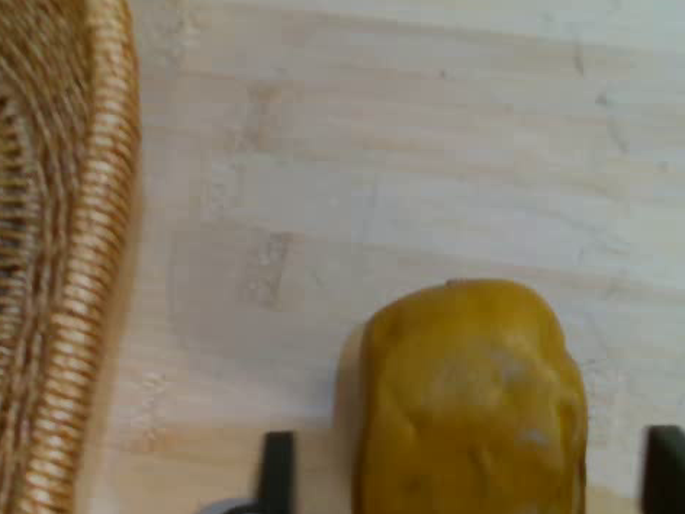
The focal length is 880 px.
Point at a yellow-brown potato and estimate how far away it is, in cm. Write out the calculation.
Location: (470, 478)
Edges: (359, 442), (584, 440)
Span in the image = √((584 - 359)² + (442 - 440)²) = 225 px
Physical span ≈ 4.9 cm
Distance from the camera = focal length × physical span / span in the image = 880 × 4.9 / 225 = 19.2 cm
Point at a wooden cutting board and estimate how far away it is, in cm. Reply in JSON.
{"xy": [370, 134], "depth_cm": 26.2}
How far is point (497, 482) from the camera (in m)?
0.188
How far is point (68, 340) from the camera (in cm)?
17.7
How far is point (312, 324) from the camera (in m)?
0.249
